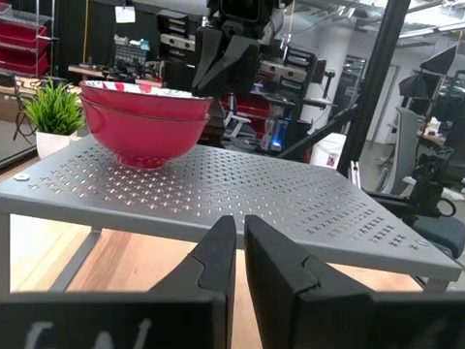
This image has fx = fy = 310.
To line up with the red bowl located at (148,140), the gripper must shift left.
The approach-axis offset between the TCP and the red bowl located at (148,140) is 0.147 metres.
